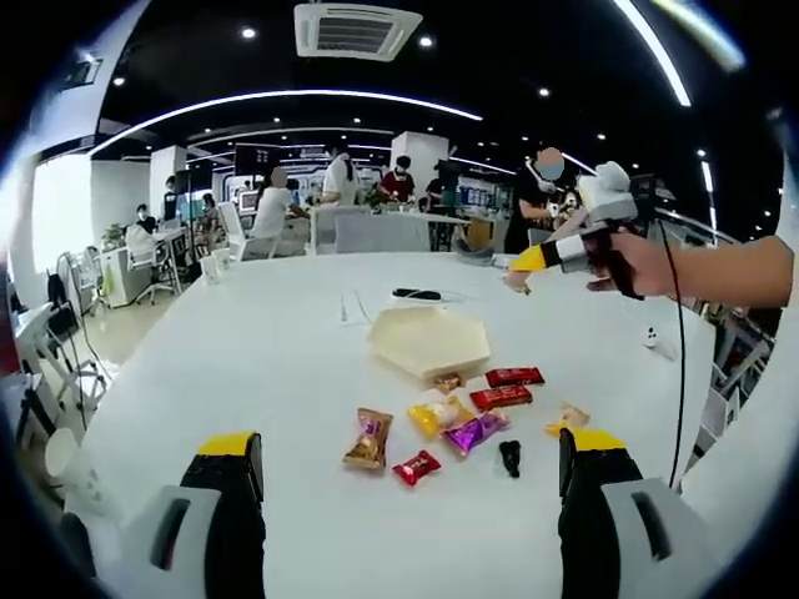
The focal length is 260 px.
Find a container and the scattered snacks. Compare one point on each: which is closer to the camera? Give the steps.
Container: at (430, 341), depth ≈ 47.3 cm
Scattered snacks: at (440, 422), depth ≈ 28.7 cm
Compare the depths: 28.7 < 47.3
Answer: scattered snacks
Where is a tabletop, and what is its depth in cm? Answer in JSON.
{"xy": [250, 374], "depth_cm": 34.5}
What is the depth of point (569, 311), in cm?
67.6
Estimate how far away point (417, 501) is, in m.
0.204
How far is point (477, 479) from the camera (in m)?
0.227
